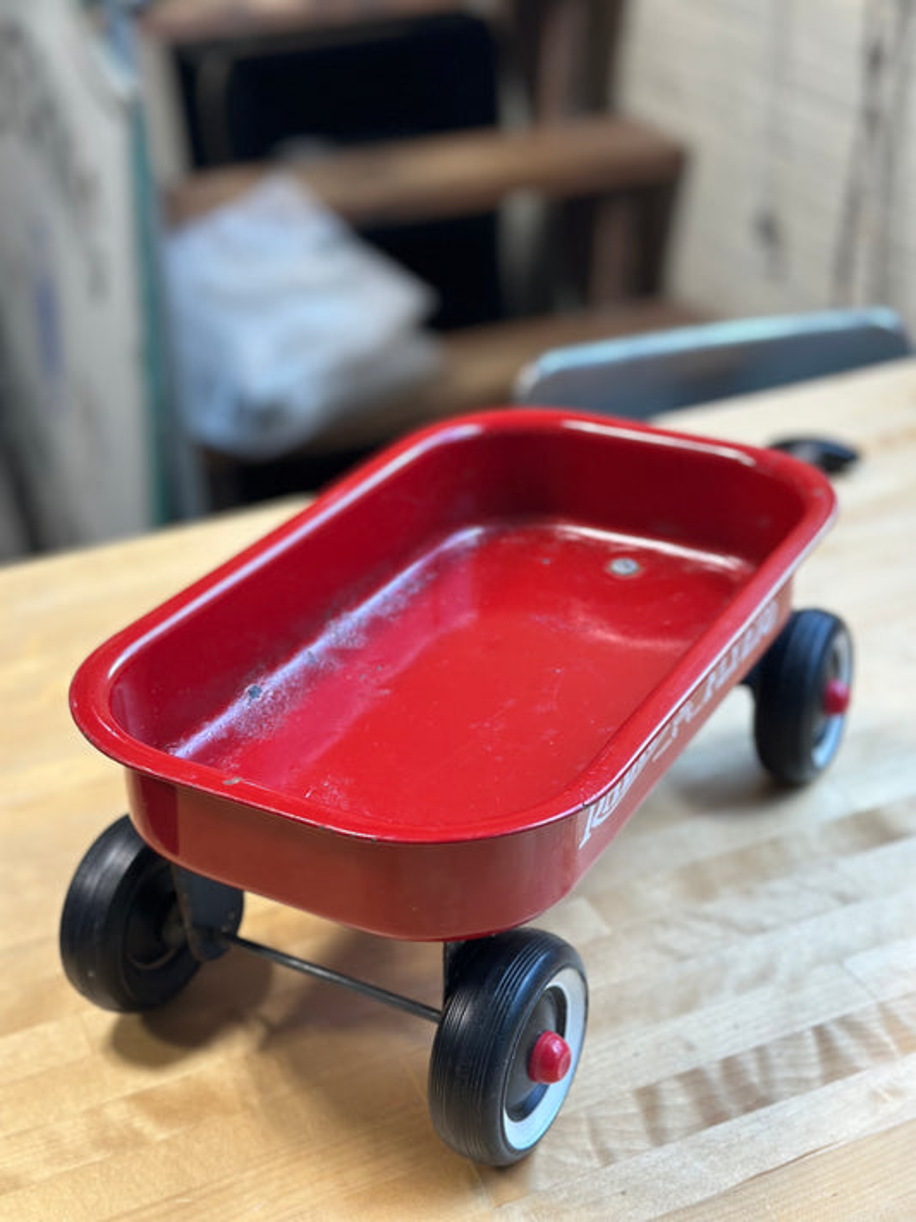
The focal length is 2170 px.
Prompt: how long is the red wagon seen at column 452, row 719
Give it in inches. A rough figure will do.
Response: 14 inches

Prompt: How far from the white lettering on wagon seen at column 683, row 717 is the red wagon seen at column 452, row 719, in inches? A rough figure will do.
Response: 4 inches

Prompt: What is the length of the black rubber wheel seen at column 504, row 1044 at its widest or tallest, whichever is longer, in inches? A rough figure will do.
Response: 3 inches

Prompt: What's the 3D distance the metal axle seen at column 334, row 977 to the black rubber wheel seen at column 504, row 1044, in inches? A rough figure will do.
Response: 4 inches

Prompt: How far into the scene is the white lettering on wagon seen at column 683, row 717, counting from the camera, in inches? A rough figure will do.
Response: 32 inches

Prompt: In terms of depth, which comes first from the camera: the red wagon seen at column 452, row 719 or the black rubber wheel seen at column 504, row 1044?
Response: the black rubber wheel

